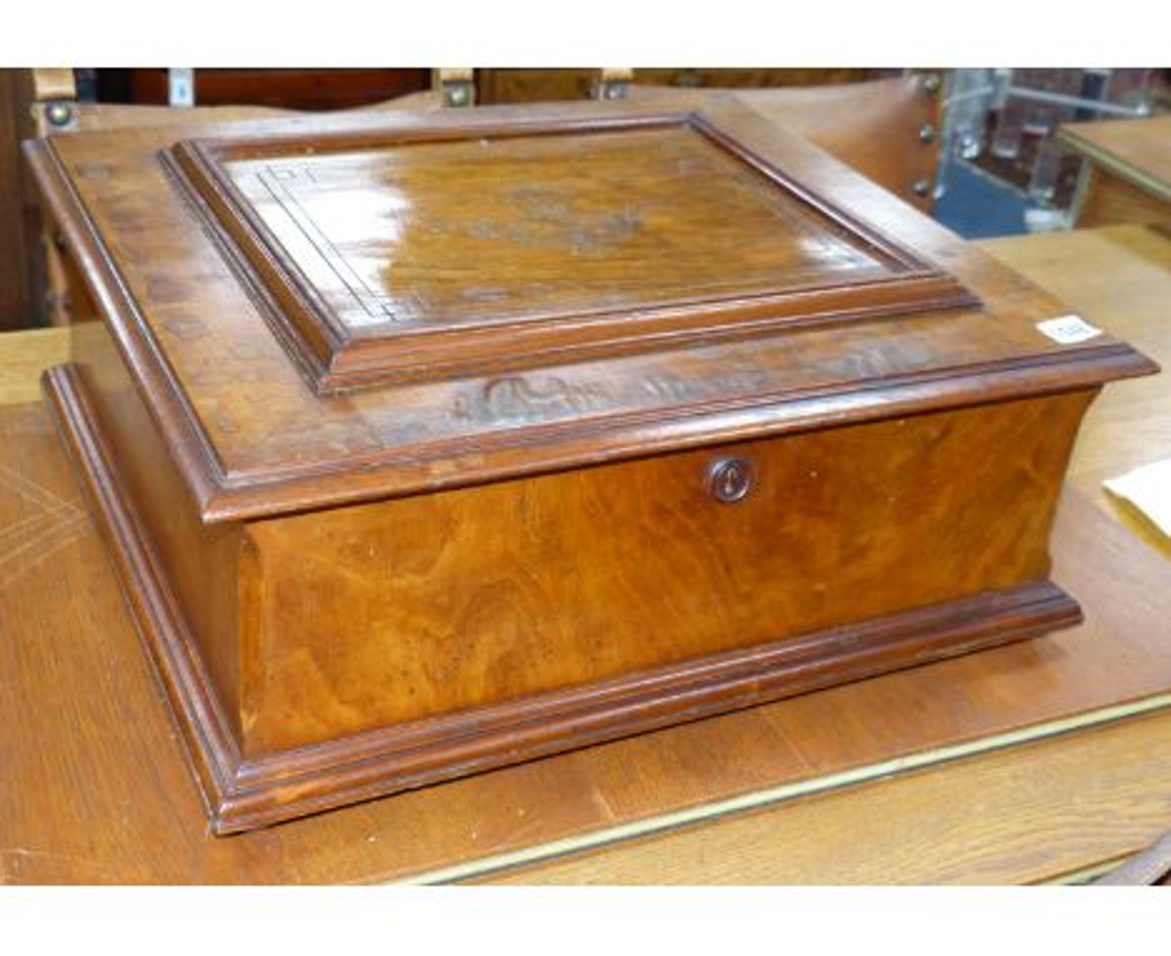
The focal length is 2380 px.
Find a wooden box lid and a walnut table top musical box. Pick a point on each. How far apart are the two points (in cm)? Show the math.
Wooden box lid: pixel (519, 299), depth ≈ 118.8 cm
Walnut table top musical box: pixel (541, 434), depth ≈ 109.2 cm
Gap across the image ≈ 7.0 cm
Depth gap = 118.8 − 109.2 = 9.6 cm
Total distance = √(gap across the image² + depth gap²) = √(7.0² + 9.6²) = 11.9 cm
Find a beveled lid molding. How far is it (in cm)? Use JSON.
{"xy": [531, 244], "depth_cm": 125.7}
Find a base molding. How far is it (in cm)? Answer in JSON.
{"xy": [509, 719], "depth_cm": 115.8}
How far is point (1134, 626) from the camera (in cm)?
130.0
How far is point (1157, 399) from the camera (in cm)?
153.9
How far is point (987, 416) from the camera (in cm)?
121.1
